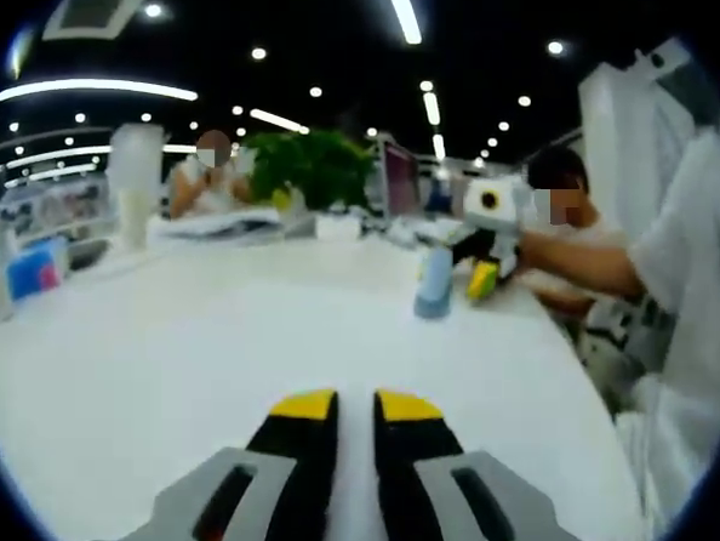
The point at (163, 331) lies at a distance from the punch at (435, 282) of about 0.231 m.
The green plant at (312, 166) lies at a distance from the table at (221, 336) of about 0.439 m.
The point at (449, 403) lies at a distance from the point at (443, 114) of about 5.201 m.
The point at (296, 330) lies at a distance from the point at (427, 77) of about 4.145 m.
The point at (524, 381) lies at a distance from the point at (257, 263) of about 0.342 m.
The photo places the table at (221, 336) at a depth of 0.165 m.
The z-distance from the camera to the green plant at (312, 166) is 0.513 m.
Checking the punch at (435, 282) against the point at (163, 331), the farther from the camera turns out to be the punch at (435, 282).
